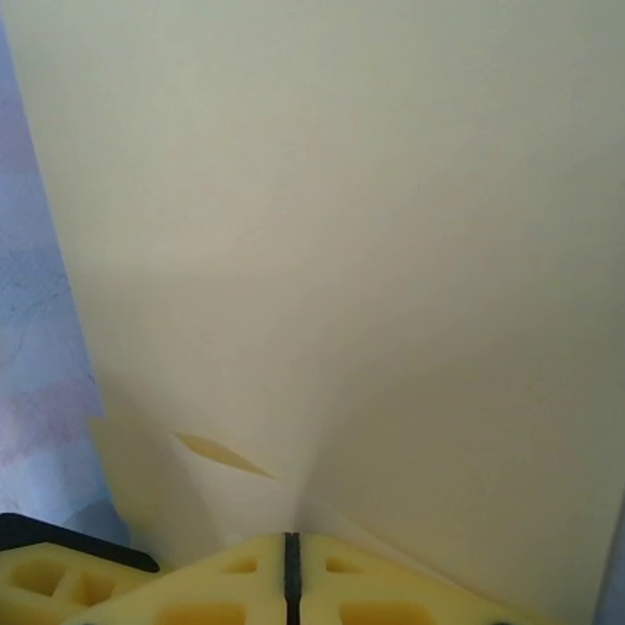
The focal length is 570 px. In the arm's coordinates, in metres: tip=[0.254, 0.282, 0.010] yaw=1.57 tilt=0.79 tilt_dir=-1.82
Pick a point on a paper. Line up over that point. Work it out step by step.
Paper: at (373, 236)
Where the gripper would land: (306, 556)
Offset right in the image ≈ 0.013 m
Offset up in the image ≈ 0.053 m
Image right, in the arm's axes = (cos(yaw), sin(yaw)) = (cos(1.57), sin(1.57)) = (0.001, 1.000)
Image up, in the arm's axes = (-sin(yaw), cos(yaw)) = (-1.000, 0.001)
Move = offset right × image right + offset up × image up = 0.013 × (0.001, 1.000) + 0.053 × (-1.000, 0.001) = (-0.053, 0.013) m
Target = tip + move = (0.254, 0.282) + (-0.053, 0.013) = (0.201, 0.295) m
Length of the move = √((-0.053)² + 0.013²) = 0.055 m
Lined up before the move (within 0.02 m)? 0.055 ≥ 0.02, so no
